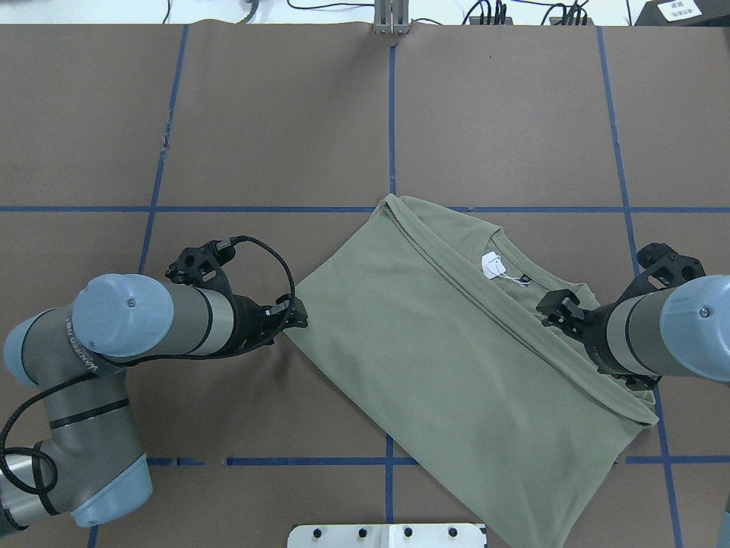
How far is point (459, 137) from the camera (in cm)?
95.0
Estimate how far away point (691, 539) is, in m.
0.725
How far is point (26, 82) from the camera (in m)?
0.982
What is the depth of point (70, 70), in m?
0.989
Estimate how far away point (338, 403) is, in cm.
78.7
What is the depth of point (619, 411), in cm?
76.5
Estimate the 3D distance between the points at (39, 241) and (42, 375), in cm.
44.4
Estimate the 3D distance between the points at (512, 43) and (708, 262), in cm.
54.0
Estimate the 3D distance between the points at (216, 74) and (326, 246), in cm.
40.9
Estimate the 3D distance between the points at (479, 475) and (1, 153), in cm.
96.6
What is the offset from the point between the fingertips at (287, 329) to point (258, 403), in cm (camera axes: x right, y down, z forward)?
-4.0, 10.9, -0.6
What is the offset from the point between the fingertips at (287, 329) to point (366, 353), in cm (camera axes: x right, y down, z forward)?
11.9, 3.6, 0.3
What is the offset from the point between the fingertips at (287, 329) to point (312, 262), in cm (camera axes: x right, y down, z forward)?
2.5, -10.1, 7.1
